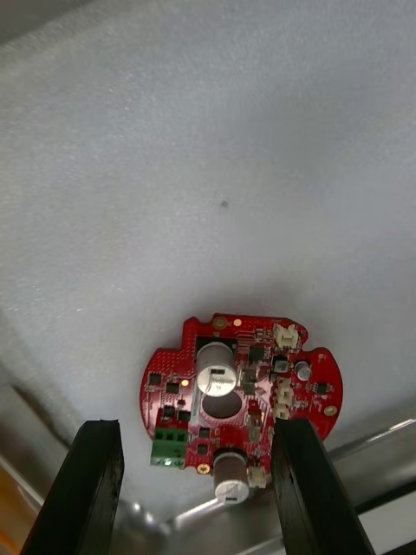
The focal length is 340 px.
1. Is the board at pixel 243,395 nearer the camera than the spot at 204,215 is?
no
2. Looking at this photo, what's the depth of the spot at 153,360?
about 14.4 cm
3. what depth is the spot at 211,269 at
about 13.7 cm
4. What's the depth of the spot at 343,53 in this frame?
about 11.5 cm
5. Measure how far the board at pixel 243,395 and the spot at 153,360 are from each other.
about 4.3 cm
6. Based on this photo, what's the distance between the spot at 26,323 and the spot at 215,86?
about 11.2 cm
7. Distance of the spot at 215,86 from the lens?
about 11.3 cm
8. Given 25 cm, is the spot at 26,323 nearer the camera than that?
yes
